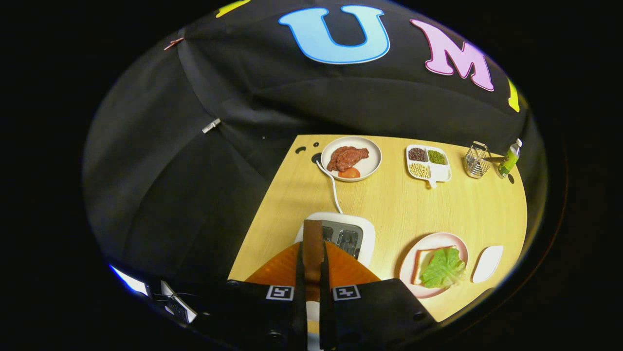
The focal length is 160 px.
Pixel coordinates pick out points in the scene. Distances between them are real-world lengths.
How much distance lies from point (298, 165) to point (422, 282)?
1.922 feet

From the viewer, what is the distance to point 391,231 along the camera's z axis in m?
0.358

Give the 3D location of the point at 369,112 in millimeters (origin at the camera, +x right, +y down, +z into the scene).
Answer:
(195, -291, 514)

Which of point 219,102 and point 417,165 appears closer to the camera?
point 417,165

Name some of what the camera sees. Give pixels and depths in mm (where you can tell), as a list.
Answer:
- toaster [341,236]: 224 mm
- lettuce [443,267]
- toast slice [313,243]: 117 mm

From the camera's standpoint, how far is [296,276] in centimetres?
8.4

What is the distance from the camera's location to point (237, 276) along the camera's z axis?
0.382m

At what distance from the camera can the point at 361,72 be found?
0.374m

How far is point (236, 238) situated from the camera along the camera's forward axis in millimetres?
744

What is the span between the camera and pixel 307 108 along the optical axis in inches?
22.54

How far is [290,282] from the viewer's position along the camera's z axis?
0.077 metres

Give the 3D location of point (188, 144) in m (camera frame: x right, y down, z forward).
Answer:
(-0.541, -0.181, 0.493)

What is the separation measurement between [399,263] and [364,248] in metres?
0.201

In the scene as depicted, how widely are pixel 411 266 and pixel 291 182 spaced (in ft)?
1.527

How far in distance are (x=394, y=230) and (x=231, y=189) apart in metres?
0.744

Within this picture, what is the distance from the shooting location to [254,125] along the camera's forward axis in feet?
2.249

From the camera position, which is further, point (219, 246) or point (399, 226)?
point (219, 246)

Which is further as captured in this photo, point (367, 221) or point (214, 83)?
point (214, 83)
